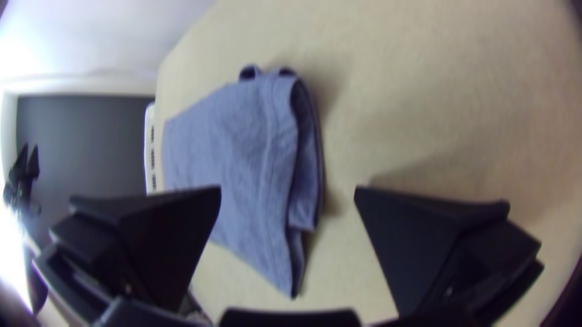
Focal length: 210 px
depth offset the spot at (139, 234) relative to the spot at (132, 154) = -124.8 cm
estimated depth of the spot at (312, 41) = 14.2 cm
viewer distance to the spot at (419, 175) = 9.5 cm
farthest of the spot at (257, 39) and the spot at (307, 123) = the spot at (257, 39)
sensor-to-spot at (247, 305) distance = 22.9 cm
